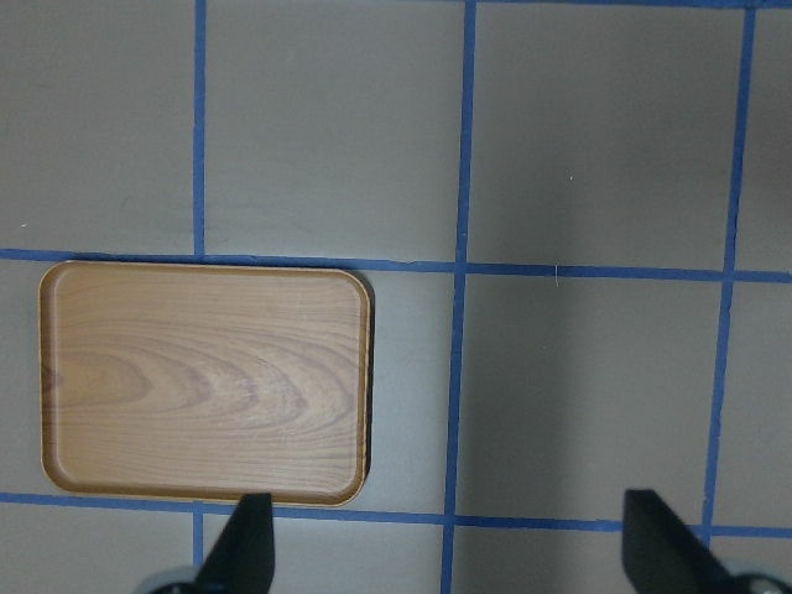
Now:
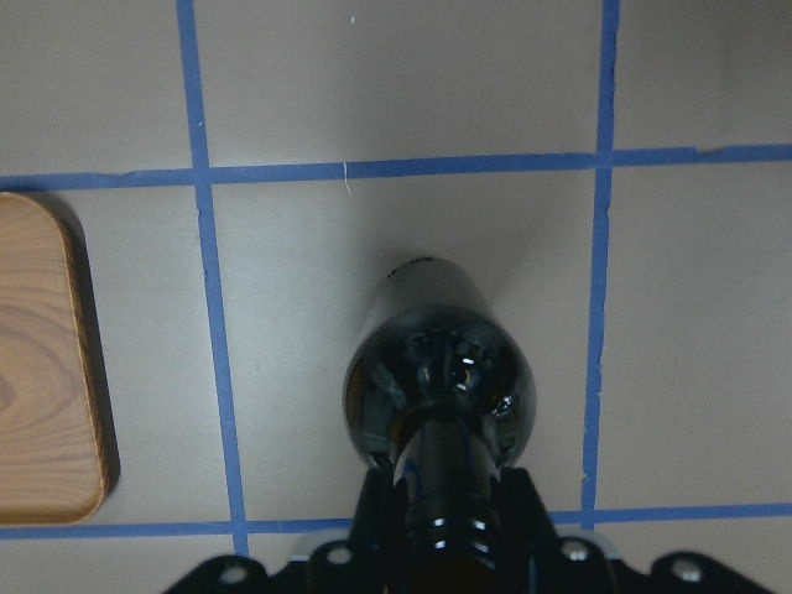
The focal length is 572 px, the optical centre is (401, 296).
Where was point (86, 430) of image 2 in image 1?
[351, 437]
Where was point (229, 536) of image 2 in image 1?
[441, 526]
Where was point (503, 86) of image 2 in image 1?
[664, 225]
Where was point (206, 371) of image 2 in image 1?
[442, 401]
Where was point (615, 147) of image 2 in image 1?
[736, 268]
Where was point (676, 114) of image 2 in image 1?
[776, 251]
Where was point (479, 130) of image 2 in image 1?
[647, 252]
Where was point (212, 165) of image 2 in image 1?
[468, 261]
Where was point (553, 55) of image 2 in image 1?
[698, 209]
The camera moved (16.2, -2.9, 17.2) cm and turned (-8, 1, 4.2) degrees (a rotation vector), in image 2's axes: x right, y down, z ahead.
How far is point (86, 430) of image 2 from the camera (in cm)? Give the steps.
Same point in image 1: (351, 437)
Lens distortion: small
With the camera's turn undone = (351, 437) rotated by (8, -1, -4.2) degrees = (350, 358)
Disparity in x = 350 − 86 = 264 px
Pixels from centre = 350 − 401 = -51 px
Depth = (focal length × move right − pixels from centre × move ahead) ÷ disparity = (572 × 16.2 − (-51) × 17.2) ÷ 264 = (9266.4 − (-877.2)) ÷ 264 = 10143.6 ÷ 264 = 38.4 cm
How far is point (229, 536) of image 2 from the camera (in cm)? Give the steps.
Same point in image 1: (441, 526)
Lens distortion: small
With the camera's turn undone = (441, 526) rotated by (8, -1, -4.2) degrees = (443, 434)
Disparity in x = 443 − 229 = 214 px
Pixels from centre = 443 − 401 = 42 px
Depth = (focal length × move right − pixels from centre × move ahead) ÷ disparity = (572 × 16.2 − 42 × 17.2) ÷ 214 = (9266.4 − 722.4) ÷ 214 = 8544 ÷ 214 = 39.9 cm
